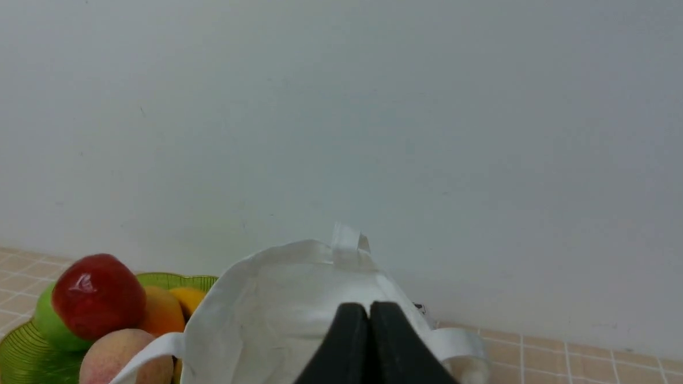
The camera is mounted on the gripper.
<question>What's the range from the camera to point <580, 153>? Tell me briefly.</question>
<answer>Depth: 50.7 cm.</answer>
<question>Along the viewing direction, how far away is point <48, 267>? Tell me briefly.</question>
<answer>Around 68.1 cm.</answer>
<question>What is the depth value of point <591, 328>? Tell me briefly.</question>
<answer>Around 58.3 cm.</answer>
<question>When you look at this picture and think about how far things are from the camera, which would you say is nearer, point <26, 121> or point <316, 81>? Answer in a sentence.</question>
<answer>It's point <316, 81>.</answer>
